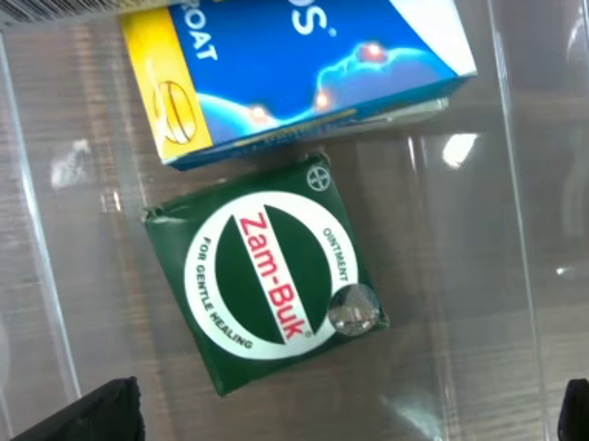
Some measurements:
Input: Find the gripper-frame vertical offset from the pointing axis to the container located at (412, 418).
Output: down: 9.2 centimetres
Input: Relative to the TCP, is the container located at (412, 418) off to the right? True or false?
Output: true
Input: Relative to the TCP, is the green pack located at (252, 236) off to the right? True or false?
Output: false
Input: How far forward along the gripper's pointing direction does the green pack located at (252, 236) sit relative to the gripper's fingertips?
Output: 7.2 centimetres
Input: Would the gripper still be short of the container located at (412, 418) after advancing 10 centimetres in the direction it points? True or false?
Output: false
